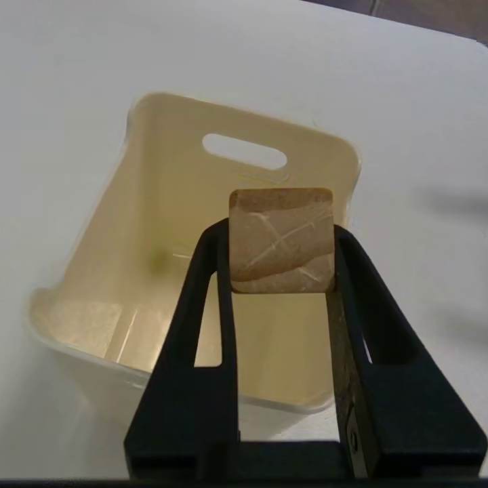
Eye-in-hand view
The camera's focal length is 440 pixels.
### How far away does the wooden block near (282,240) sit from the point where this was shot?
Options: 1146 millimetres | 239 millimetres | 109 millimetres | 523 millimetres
109 millimetres

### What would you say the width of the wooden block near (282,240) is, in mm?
26 millimetres

